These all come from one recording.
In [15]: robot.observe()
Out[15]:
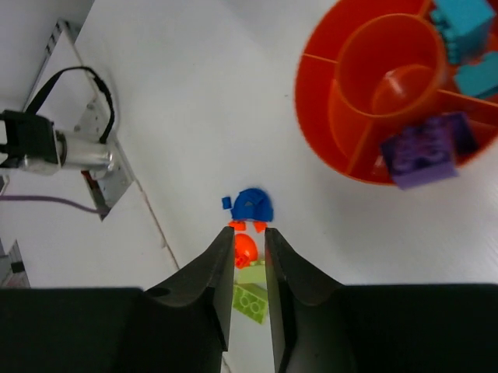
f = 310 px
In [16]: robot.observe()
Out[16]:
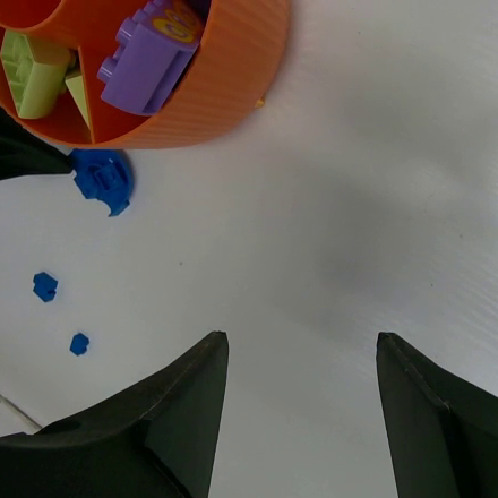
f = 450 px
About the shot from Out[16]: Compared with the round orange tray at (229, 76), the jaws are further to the right in the image.
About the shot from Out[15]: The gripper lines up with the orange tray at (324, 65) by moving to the right.
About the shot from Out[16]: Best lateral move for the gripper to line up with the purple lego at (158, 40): left.
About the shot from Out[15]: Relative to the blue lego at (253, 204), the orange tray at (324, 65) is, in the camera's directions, 2 inches right, 5 inches up and 4 inches back.
